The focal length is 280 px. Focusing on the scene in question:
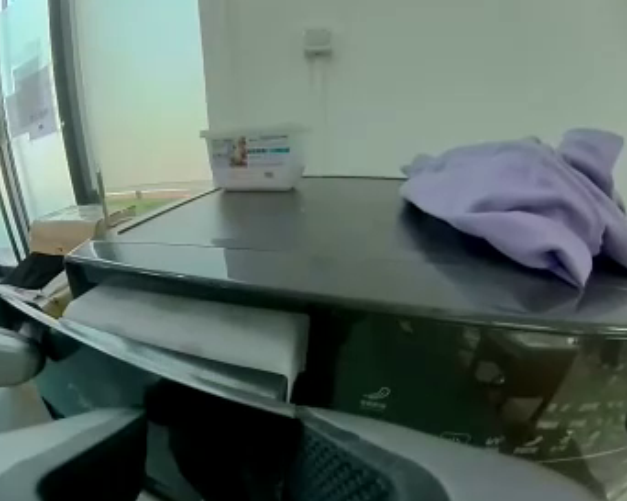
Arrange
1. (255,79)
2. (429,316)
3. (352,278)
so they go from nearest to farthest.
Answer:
(429,316)
(352,278)
(255,79)

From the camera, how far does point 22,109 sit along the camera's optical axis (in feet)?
3.369

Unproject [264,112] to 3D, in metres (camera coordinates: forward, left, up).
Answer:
(0.842, 0.134, 0.442)

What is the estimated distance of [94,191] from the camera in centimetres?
123.0

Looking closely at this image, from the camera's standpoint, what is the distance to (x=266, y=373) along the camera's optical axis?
0.365 ft

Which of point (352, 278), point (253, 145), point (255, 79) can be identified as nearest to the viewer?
point (352, 278)

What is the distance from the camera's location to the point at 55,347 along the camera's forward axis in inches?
3.33

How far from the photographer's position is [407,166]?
1.626ft

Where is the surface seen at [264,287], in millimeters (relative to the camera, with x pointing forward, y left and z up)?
(135, 23, -18)

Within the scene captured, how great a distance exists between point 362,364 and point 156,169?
1359 millimetres

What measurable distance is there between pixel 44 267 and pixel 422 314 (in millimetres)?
1256

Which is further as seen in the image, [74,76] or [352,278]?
[74,76]

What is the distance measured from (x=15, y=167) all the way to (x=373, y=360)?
93.79 inches

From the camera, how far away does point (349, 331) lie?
0.423 feet

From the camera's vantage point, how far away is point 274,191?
0.389 m

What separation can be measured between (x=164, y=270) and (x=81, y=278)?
10.5 centimetres

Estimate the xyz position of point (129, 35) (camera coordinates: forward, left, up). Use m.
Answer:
(0.941, 0.770, 1.063)

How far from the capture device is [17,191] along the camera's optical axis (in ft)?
3.940

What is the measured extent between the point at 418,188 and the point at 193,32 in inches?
49.14

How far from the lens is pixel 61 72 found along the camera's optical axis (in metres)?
0.948

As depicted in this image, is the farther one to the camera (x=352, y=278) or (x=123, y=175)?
(x=123, y=175)

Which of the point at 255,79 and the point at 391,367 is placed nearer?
the point at 391,367

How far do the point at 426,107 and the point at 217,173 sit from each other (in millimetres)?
726
